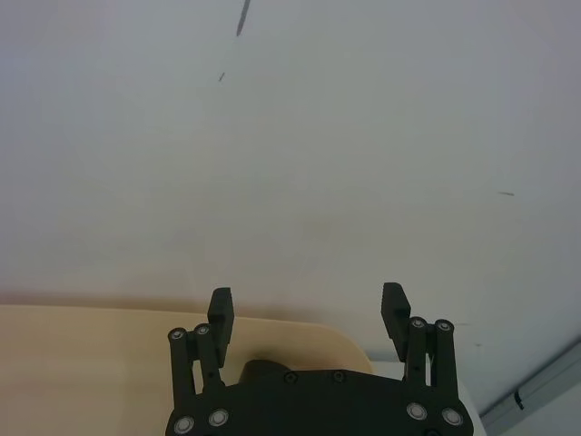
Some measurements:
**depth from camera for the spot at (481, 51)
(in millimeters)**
About 212 mm.

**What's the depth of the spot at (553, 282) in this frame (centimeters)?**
About 36.7 cm.

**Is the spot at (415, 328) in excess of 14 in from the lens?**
No.

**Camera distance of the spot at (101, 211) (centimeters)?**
About 25.1 cm.

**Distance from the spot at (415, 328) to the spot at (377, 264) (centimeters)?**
About 17.4 cm.

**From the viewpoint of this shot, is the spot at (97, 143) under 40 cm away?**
Yes.

